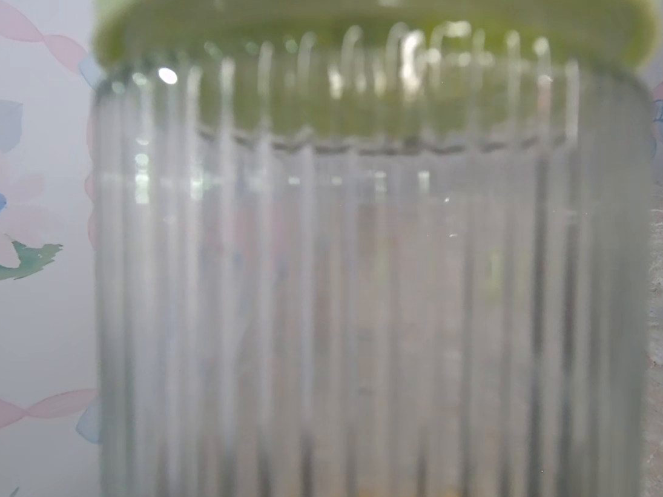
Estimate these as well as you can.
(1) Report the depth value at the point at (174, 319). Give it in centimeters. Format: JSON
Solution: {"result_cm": 8.4}
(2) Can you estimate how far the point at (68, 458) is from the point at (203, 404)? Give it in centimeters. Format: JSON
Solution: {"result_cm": 56.6}
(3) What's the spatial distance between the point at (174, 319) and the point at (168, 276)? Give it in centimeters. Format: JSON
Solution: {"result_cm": 0.8}
